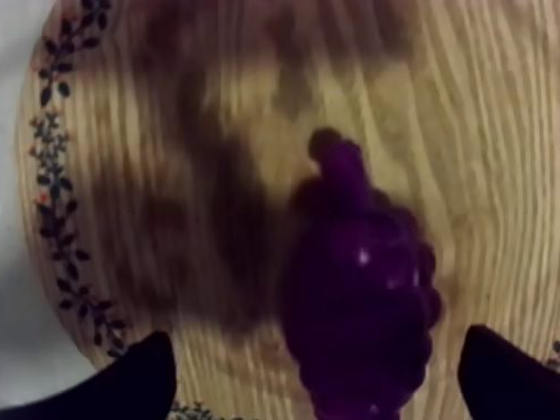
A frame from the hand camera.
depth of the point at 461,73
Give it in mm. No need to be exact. 180
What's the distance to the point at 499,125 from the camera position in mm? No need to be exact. 183
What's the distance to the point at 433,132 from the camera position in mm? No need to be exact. 186
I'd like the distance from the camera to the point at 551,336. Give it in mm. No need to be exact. 201
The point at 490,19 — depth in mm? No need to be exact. 174
